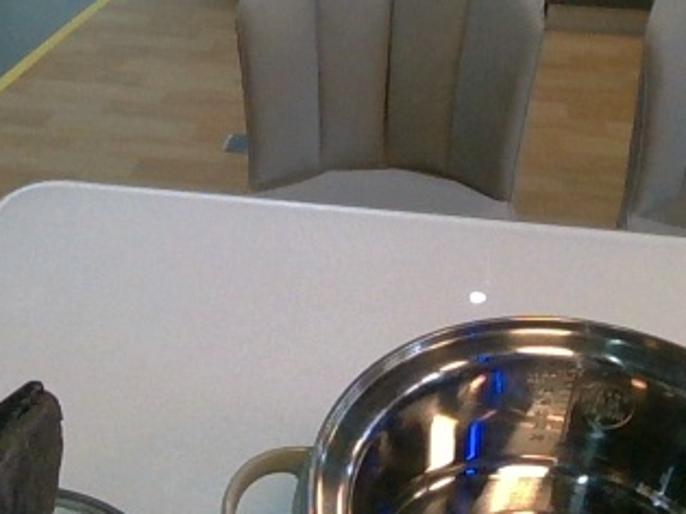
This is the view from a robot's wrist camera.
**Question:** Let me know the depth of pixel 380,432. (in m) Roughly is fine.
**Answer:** 0.41 m.

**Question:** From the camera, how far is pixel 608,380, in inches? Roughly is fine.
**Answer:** 18 in.

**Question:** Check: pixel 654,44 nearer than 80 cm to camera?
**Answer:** No.

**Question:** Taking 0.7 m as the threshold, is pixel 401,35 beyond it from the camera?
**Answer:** Yes.

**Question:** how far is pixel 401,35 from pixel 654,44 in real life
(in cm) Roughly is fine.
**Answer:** 40 cm.

